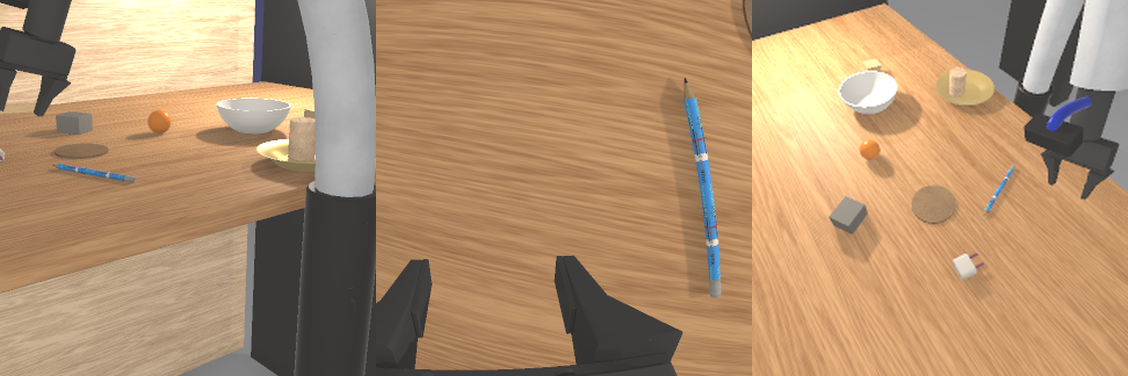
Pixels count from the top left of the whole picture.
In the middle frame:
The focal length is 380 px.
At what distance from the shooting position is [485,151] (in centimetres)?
23.3

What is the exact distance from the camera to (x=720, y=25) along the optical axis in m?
0.21

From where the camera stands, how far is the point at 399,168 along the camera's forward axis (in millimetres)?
240

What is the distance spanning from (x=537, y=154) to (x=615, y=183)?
5.1 centimetres

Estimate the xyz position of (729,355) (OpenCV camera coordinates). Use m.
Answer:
(0.132, 0.127, 0.254)

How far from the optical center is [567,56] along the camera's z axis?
8.53 inches

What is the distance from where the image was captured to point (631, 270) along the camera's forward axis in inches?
9.60

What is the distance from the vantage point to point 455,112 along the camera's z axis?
0.750ft

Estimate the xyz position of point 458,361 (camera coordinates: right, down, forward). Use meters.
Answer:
(-0.080, 0.142, 0.273)

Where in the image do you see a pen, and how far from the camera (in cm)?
(705, 190), 22.1 cm

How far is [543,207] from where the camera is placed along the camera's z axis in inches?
9.39

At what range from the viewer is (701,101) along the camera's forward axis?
0.713ft
